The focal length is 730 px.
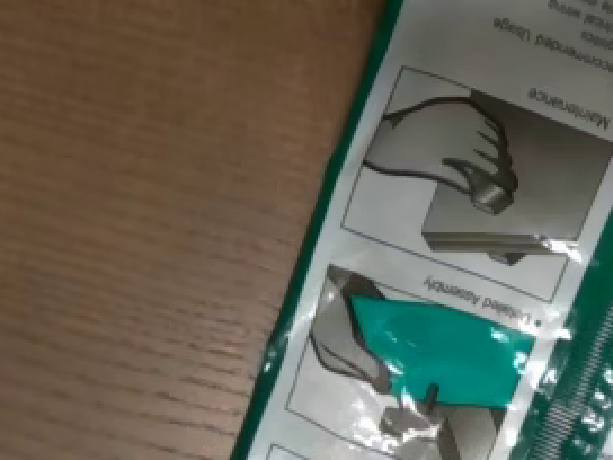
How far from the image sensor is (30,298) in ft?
0.654

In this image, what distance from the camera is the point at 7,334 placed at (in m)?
0.202

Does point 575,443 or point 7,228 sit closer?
point 575,443

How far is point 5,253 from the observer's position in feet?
0.655

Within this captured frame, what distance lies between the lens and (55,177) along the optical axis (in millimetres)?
195

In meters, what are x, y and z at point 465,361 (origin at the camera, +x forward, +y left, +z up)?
(0.164, -0.037, -0.030)

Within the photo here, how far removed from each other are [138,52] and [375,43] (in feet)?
0.191

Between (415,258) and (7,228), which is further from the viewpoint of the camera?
(7,228)

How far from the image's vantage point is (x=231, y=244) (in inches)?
7.39

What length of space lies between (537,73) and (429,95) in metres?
0.024

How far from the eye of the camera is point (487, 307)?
0.162 m

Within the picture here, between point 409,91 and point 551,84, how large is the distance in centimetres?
3.1

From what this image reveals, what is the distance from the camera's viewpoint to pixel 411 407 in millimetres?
168

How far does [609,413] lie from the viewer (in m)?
0.158

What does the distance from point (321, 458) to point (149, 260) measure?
6.4 centimetres

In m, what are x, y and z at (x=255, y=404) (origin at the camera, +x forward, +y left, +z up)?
(0.184, 0.012, -0.043)

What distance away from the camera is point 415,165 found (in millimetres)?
162

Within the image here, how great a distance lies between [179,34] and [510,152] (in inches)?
3.30

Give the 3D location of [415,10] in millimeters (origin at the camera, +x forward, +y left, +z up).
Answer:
(161, -24, 48)

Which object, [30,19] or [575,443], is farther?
[30,19]
